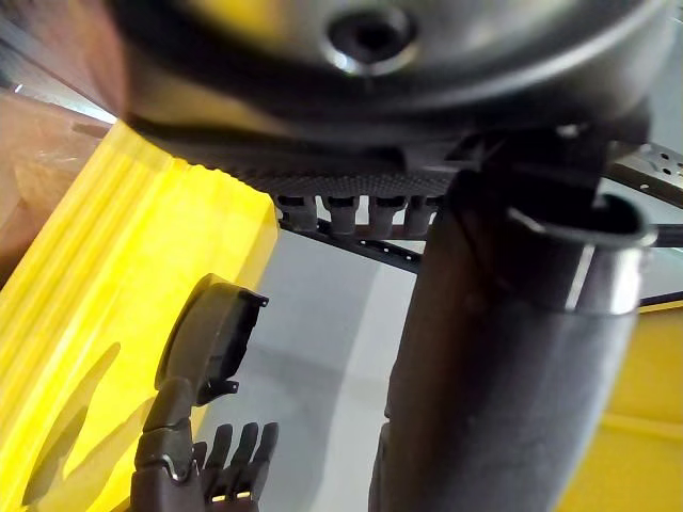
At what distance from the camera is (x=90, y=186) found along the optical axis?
20.2 cm

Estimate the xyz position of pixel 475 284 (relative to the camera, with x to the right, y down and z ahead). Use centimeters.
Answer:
(1.9, 0.2, 5.1)

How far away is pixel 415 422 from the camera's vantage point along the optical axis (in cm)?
6.4

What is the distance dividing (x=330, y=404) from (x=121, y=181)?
54.9 cm

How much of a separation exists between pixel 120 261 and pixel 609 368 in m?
0.27

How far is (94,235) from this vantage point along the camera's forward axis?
0.20 metres

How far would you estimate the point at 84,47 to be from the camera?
1.82 inches

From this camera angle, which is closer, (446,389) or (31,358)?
(446,389)

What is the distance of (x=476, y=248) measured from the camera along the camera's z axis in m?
0.05

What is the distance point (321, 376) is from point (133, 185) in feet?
1.71

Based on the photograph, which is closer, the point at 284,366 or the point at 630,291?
the point at 630,291

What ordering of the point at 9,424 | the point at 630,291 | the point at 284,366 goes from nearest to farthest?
1. the point at 630,291
2. the point at 9,424
3. the point at 284,366

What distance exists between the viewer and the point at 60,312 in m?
0.19

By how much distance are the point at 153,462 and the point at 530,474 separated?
18.0 centimetres

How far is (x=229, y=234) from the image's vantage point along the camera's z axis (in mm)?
410

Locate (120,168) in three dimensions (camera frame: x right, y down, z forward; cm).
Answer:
(-15.7, -7.0, 21.2)

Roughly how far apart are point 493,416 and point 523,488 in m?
0.01

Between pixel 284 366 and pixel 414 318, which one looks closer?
pixel 414 318

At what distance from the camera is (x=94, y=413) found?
235 millimetres

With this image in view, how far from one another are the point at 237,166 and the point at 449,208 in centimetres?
4.5

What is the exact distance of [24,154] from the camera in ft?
1.65

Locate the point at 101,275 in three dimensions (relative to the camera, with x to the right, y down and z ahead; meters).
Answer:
(-0.165, 0.002, 0.206)

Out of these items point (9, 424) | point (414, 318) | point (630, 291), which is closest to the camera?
point (630, 291)
